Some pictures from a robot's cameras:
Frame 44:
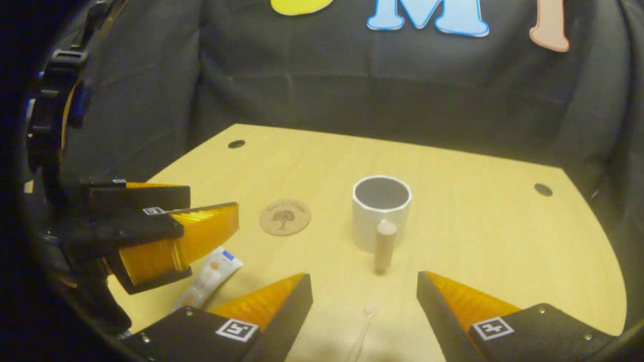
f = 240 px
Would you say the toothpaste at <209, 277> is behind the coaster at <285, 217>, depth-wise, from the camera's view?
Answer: no
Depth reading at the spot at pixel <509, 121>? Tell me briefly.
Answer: 507 mm, roughly.
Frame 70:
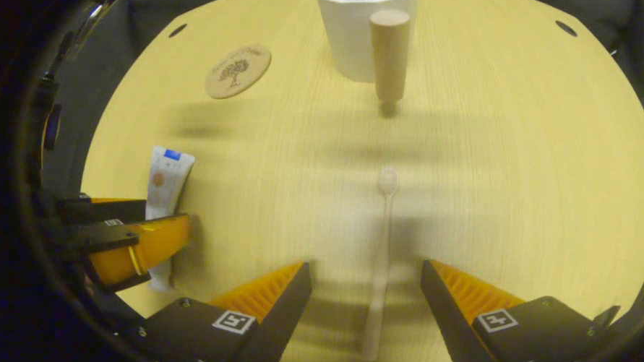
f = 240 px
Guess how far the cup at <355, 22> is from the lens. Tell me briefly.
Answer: Around 127 mm.
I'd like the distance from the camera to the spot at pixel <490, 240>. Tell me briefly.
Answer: Close to 139 mm.
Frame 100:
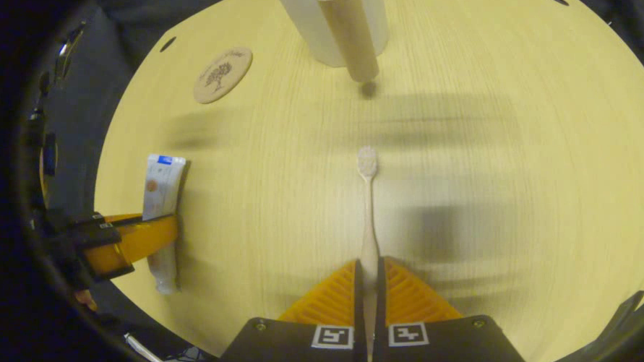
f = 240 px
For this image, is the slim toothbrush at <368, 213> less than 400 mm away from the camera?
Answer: yes
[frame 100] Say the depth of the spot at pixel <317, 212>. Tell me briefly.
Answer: Its depth is about 167 mm.
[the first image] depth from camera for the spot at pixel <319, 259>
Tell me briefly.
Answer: It's roughly 317 mm from the lens.
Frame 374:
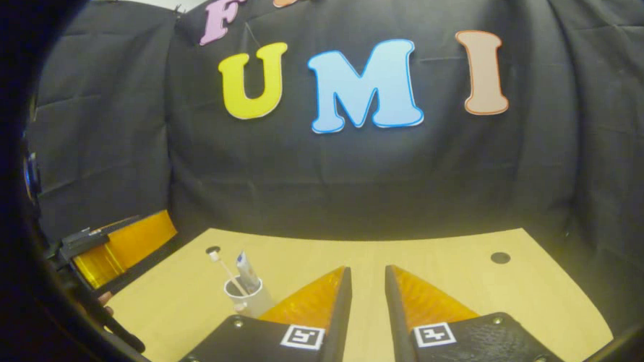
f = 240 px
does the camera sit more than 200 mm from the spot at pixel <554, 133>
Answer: yes
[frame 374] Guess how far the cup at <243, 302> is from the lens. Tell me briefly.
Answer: Roughly 344 mm.
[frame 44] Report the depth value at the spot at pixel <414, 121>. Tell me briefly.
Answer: About 668 mm.
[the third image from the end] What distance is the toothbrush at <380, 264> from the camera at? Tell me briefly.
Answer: Around 157 mm.
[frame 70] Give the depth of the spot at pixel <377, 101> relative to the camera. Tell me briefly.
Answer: 191 mm or so.
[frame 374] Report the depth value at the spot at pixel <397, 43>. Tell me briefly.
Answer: The depth is 519 mm.
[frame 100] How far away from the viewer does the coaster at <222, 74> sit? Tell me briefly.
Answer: It's 239 mm away.
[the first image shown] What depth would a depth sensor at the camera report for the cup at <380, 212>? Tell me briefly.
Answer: Looks like 264 mm.
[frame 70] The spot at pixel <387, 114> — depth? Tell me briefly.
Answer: The depth is 185 mm.
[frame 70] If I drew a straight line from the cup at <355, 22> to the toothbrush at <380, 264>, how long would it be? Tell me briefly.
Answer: I'd say 201 mm.
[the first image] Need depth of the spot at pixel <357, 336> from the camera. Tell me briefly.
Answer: Close to 209 mm.
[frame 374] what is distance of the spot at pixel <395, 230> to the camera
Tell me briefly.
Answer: That's 718 mm.
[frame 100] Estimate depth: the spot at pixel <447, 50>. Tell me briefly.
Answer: The spot at pixel <447, 50> sits about 157 mm away.
